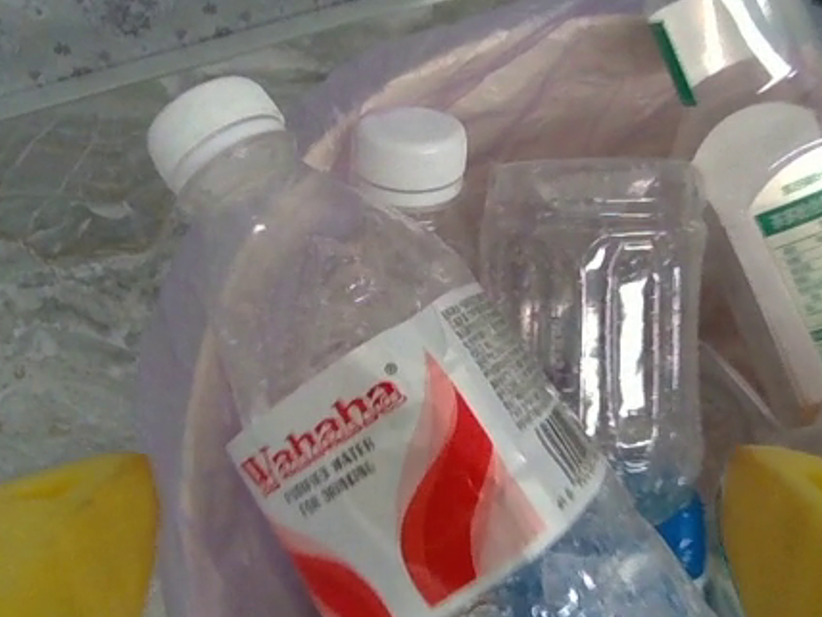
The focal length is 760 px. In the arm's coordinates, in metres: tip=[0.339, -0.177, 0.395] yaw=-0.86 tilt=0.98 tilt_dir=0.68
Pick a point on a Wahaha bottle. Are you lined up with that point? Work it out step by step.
Wahaha bottle: pixel (373, 391)
Spot straight below the gripper: (422, 541)
Gap right in the picture ≈ -0.010 m
Gap up in the picture ≈ 0.024 m
Picture right, in the arm's axes = (cos(yaw), sin(yaw)) = (cos(-0.86), sin(-0.86)) = (0.652, -0.758)
Picture up, in the arm's axes = (-sin(yaw), cos(yaw)) = (0.758, 0.652)
Move = gap right · picture right + gap up · picture up = -0.010 · (0.652, -0.758) + 0.024 · (0.758, 0.652) = (0.012, 0.023) m
Target = tip + move = (0.339, -0.177) + (0.012, 0.023) = (0.351, -0.154) m
Length of the move = √(0.012² + 0.023²) = 0.026 m
Lined up (within 0.02 m)? 0.026 ≥ 0.02, so no
